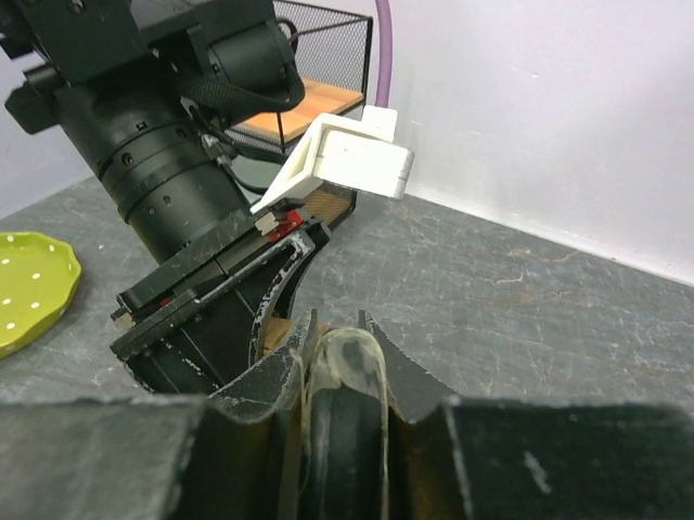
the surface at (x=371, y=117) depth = 22.1 cm.
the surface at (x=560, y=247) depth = 58.0 cm.
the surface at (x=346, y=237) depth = 56.1 cm.
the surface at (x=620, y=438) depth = 3.2 cm.
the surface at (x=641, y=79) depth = 47.1 cm.
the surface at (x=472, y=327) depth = 45.7 cm.
